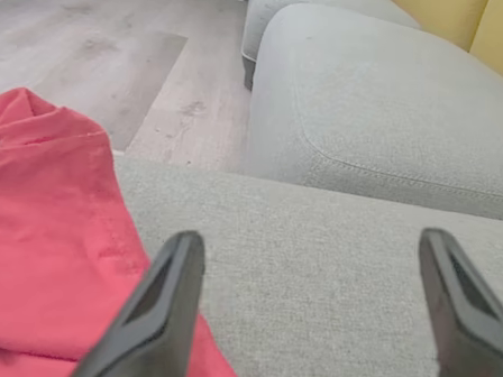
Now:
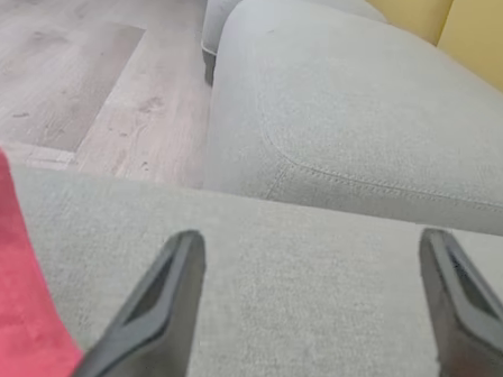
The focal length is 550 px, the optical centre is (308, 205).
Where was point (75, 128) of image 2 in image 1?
[125, 130]
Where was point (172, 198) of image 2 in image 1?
[223, 179]
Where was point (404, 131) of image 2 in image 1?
[429, 130]
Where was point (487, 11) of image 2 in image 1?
out of view
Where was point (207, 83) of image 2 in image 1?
[246, 88]
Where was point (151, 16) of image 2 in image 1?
[193, 24]
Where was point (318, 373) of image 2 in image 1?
[341, 309]
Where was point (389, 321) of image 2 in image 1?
[401, 277]
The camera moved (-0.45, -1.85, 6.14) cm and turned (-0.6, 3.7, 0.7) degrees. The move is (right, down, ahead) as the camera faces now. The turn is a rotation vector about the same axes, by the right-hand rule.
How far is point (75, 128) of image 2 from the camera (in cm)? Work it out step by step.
In image 1: (125, 130)
Lens distortion: small
Corrected for the turn = (125, 130) rotated by (0.6, -3.7, -0.7) degrees = (83, 125)
Shift in x = 83 - 75 = 8 px, too small to triangulate
Estimated depth ≈ 123.8 cm
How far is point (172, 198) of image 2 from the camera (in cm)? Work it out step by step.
In image 1: (223, 179)
Lens distortion: small
Corrected for the turn = (223, 179) rotated by (0.6, -3.7, -0.7) degrees = (186, 174)
Shift in y = 174 - 198 = -24 px
Pixels from centre = 174 - 205 = -31 px
Depth = (focal length · move down - pixels from centre · move ahead) / shift = (550 · (-1.85) - (-31) · 6.14) / (-24) = (-1017.5 - (-190.34)) / (-24) = -827.16 / (-24) = 34.5 cm
